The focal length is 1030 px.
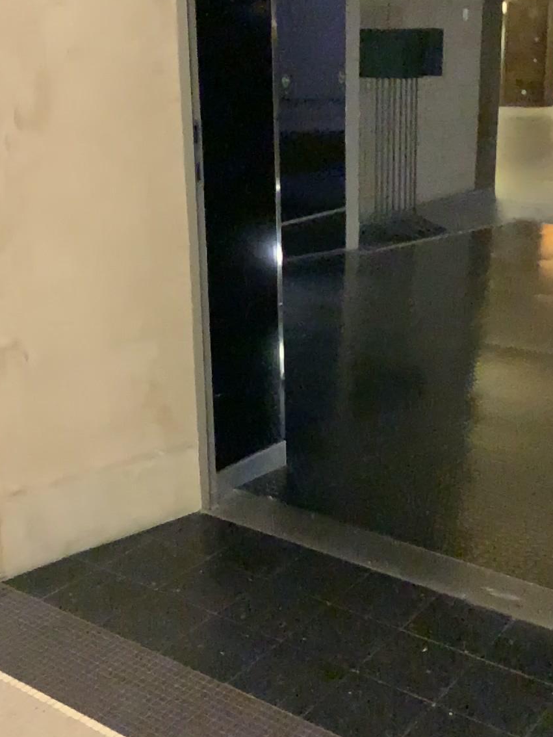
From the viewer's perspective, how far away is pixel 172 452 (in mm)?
2951

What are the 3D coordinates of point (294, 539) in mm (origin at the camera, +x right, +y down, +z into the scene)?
(50, 470, 2859)

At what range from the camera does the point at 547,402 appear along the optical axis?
383 cm

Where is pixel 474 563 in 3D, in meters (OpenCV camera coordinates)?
(0.52, 0.52, 2.73)

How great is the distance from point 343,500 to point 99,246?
1082 mm

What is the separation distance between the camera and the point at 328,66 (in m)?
3.08

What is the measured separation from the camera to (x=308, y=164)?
3.20m

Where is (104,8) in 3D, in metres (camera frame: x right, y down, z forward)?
(-0.42, -0.88, 2.51)

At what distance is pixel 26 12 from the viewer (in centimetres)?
239

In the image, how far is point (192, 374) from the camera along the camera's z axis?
2.92m

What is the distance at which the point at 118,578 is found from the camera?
2.69 meters

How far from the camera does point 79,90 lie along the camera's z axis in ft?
8.27

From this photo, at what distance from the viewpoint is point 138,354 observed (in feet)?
9.20

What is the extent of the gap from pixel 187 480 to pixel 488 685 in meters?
1.13

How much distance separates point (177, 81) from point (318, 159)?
692 mm
